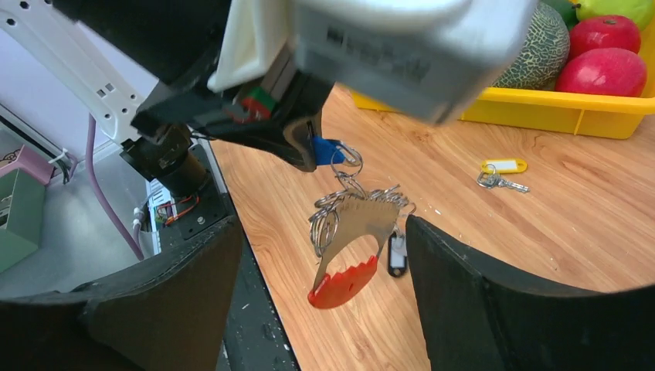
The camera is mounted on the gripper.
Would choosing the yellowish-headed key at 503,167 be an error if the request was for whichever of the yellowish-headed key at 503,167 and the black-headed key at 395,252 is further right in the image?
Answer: no
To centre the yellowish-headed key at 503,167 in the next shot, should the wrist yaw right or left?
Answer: right
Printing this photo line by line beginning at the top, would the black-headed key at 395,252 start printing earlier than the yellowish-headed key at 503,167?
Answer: no
